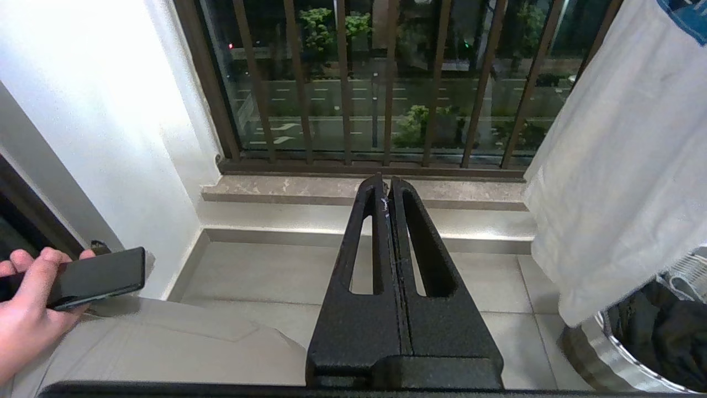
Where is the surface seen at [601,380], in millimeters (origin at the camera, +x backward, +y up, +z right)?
(-893, -453, 621)

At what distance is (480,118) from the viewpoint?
1.077 m

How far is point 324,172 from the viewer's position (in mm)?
1200

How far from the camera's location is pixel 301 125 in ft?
3.702

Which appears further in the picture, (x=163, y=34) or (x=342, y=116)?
(x=342, y=116)

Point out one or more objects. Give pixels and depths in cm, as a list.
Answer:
- phone (93, 276): 37.6 cm
- stone sill (309, 190): 118.3 cm

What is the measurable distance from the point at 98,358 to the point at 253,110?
89.6 centimetres

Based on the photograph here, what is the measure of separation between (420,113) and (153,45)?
2.403 ft

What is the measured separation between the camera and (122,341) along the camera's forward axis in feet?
1.269

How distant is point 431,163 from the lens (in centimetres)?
118.2

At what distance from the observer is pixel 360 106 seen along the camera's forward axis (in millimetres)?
1081

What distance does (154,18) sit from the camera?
2.846 ft

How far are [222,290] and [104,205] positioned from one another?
1.584 feet

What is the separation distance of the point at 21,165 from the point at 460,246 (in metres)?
1.264

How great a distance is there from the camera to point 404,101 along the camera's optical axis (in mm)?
1056

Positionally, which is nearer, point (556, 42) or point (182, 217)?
point (556, 42)

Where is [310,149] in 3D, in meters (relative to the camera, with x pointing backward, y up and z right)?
(-1.170, 0.165, -0.143)

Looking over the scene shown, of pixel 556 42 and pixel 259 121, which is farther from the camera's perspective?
pixel 259 121
